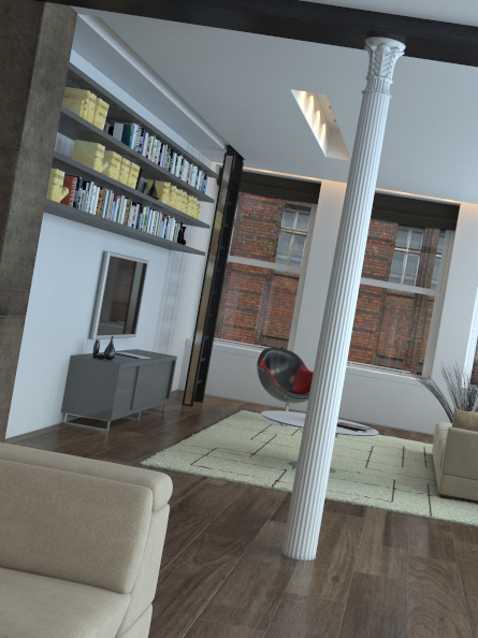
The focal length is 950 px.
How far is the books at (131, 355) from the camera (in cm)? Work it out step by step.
Edge pixels: (116, 352), (150, 358)
Real span ≈ 33.6 cm
Span in the image = √((150 − 116)² + (358 − 352)²) = 35 px
Depth = focal length × real span / span in the image = 950 × 33.6 / 35 = 912.0 cm
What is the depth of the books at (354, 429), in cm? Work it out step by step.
Edge pixels: (336, 429), (376, 431)
Real span ≈ 34.7 cm
Span in the image = √((376 − 336)² + (431 − 429)²) = 40 px
Depth = focal length × real span / span in the image = 950 × 34.7 / 40 = 824.1 cm
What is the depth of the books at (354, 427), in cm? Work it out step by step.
Edge pixels: (337, 423), (376, 432)
Real span ≈ 34.5 cm
Span in the image = √((376 − 337)² + (432 − 423)²) = 40 px
Depth = focal length × real span / span in the image = 950 × 34.5 / 40 = 819.4 cm
